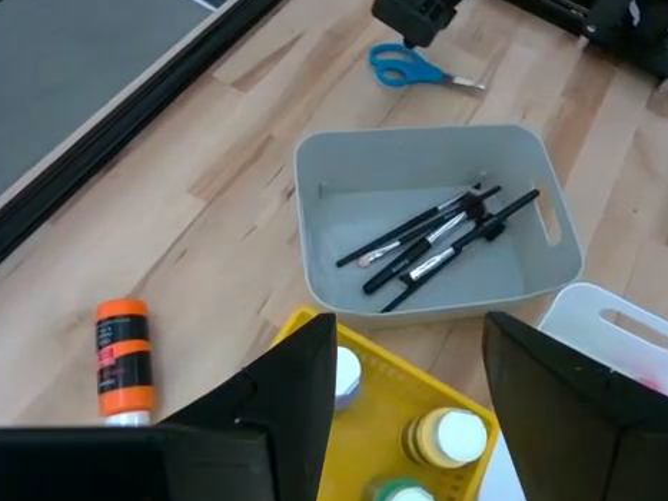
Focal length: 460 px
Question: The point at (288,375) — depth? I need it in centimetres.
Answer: Somewhere near 7.3 centimeters.

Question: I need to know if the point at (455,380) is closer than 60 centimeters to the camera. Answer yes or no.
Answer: Yes

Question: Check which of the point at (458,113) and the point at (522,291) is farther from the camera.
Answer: That's the point at (458,113).

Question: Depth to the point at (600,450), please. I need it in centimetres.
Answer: 5.9 centimeters from the camera.

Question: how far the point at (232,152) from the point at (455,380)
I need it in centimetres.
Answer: That's roughly 27.8 centimeters.

